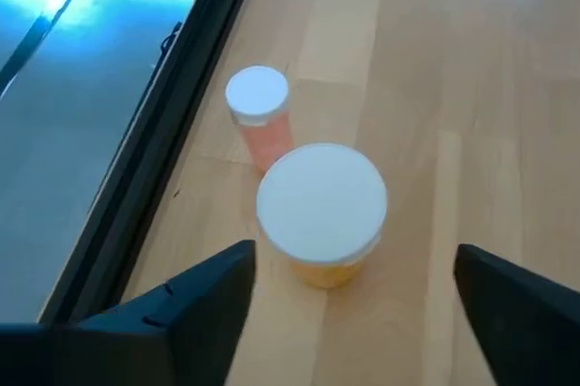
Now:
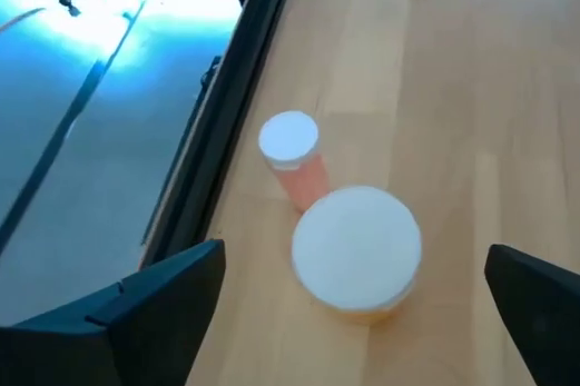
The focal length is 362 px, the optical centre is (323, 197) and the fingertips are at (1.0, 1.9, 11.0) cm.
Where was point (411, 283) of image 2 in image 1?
[375, 238]
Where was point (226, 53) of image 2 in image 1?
[187, 19]
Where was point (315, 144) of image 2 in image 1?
[284, 100]
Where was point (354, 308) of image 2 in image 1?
[316, 261]
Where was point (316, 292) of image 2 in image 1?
[280, 243]
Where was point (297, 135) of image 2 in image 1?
[267, 89]
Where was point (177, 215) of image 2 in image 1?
[128, 180]
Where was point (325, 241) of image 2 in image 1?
[291, 194]
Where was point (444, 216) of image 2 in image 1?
[406, 186]
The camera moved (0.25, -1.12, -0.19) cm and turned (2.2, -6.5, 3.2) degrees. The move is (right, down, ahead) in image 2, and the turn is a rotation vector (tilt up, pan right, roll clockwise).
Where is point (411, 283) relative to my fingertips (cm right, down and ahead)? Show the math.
Same point in image 1: (375, 238)
Lens distortion: small
Corrected for the turn = (375, 238) rotated by (-2.2, 6.5, -3.2) degrees = (421, 249)
Parallax in y = 249 − 283 = -34 px
Pixels from centre = 249 − 197 = 52 px
Depth = (focal length × move down − pixels from centre × move ahead) ÷ parallax = (362 × (-1.12) − 52 × (-0.19)) ÷ (-34) = (-405.44 − (-9.88)) ÷ (-34) = -395.56 ÷ (-34) = 11.6 cm
Right of the camera = (x − centre x) × depth ÷ focal length = (411 − 323) × 11.6 ÷ 362 = 2.8 cm
Down from the camera = (y − centre y) × depth ÷ focal length = (283 − 197) × 11.6 ÷ 362 = 2.8 cm
Offset = (right, down, depth) − fingertips = (2.8, 2.8, 11.6) − (1.0, 1.9, 11.0) = (1.8, 0.9, 0.6) cm
Between the fingers? maybe
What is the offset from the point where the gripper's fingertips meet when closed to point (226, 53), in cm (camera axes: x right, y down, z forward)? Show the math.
Same point in image 1: (187, 19)
Lens distortion: too large to triangulate
Depth by eye ≈ 24.4 cm
Right of the camera = (x − centre x) × depth ÷ focal length = (226 − 323) × 24.4 ÷ 362 = -6.5 cm
Down from the camera = (y − centre y) × depth ÷ focal length = (53 − 197) × 24.4 ÷ 362 = -9.7 cm
Offset = (right, down, depth) − fingertips = (-6.5, -9.7, 24.4) − (1.0, 1.9, 11.0) = (-7.5, -11.6, 13.4) cm
Between the fingers? no
